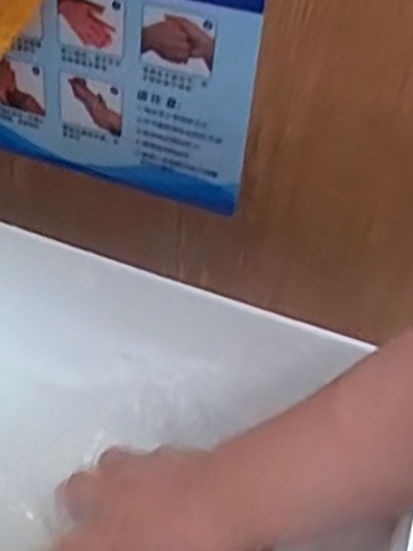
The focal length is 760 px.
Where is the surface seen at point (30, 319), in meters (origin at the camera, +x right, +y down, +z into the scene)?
(-0.128, 0.031, 0.544)

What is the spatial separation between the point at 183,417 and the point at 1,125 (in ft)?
0.898

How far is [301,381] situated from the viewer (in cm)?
49.9

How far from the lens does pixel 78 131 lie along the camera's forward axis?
0.578m

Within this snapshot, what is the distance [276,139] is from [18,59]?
208 mm

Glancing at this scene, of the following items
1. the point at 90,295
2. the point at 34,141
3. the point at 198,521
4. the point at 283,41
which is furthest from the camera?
the point at 34,141

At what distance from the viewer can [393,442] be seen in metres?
0.362

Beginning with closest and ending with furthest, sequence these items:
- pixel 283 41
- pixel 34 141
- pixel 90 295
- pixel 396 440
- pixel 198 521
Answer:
pixel 396 440
pixel 198 521
pixel 283 41
pixel 90 295
pixel 34 141

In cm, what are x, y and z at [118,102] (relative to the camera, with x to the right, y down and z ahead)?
(-6.5, -12.8, 54.9)

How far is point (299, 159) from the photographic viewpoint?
52.3cm

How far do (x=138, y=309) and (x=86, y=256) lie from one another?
53 millimetres

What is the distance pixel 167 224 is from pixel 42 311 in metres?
0.123

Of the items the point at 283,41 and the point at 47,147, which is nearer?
the point at 283,41

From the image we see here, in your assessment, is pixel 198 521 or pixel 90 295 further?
pixel 90 295

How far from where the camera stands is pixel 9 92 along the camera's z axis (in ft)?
1.889

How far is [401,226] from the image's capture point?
20.98 inches

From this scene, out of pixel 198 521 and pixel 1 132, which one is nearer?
pixel 198 521

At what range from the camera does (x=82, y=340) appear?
0.543 metres

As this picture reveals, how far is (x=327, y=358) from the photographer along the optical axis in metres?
0.494

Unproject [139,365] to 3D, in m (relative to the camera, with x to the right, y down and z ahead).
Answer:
(-0.047, 0.061, 0.530)

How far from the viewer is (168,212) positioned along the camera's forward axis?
1.943 feet

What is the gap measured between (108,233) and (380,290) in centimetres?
22.0

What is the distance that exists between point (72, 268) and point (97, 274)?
19 millimetres
